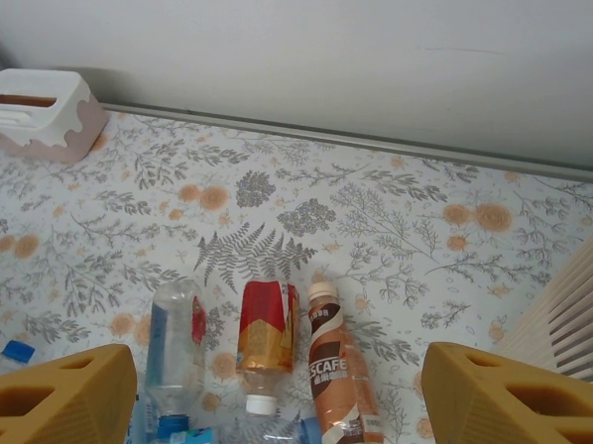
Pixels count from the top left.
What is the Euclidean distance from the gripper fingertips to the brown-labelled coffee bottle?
The Euclidean distance from the gripper fingertips to the brown-labelled coffee bottle is 28.4cm.
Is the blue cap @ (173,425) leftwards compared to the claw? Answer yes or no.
Yes.
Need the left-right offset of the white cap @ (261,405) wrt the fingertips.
In the left-right direction, the white cap @ (261,405) is displaced from the claw by 1.5cm to the left.
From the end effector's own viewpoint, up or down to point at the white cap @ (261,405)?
For the fingers to point right at the white cap @ (261,405), the wrist-cam view says move down.
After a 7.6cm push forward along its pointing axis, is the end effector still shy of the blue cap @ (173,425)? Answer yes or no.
Yes.
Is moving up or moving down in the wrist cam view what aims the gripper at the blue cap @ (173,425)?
From the wrist cam's viewpoint, getting the tool on the blue cap @ (173,425) means going down.
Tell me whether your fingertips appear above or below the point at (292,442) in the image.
The fingertips appear above the point at (292,442) in the image.
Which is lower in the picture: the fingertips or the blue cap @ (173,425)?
The blue cap @ (173,425) is lower in the picture.
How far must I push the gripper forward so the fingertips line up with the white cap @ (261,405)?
The approach depth from the fingertips to the white cap @ (261,405) is about 18.5cm.
